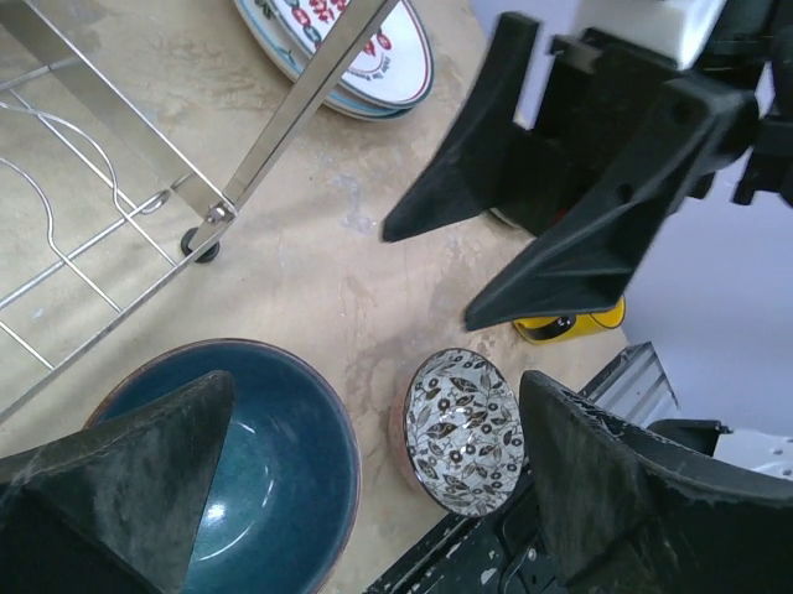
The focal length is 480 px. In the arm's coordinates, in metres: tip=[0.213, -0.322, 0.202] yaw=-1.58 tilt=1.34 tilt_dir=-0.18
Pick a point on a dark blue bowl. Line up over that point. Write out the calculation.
Dark blue bowl: at (281, 504)
Going straight down, the gripper lands at: (200, 453)
Offset right in the image ≈ 0.047 m
Offset up in the image ≈ -0.027 m
Image right, in the arm's axes = (cos(yaw), sin(yaw)) = (cos(-1.58), sin(-1.58)) = (-0.009, -1.000)
Image up, in the arm's axes = (-sin(yaw), cos(yaw)) = (1.000, -0.009)
Move = offset right · image right + offset up · image up = 0.047 · (-0.009, -1.000) + (-0.027) · (1.000, -0.009) = (-0.027, -0.047) m
Goal = tip + move = (0.213, -0.322) + (-0.027, -0.047) = (0.186, -0.369) m
Distance to move = √((-0.027)² + (-0.047)²) = 0.054 m
Lined up before moving (within 0.02 m)? 0.054 ≥ 0.02, so no
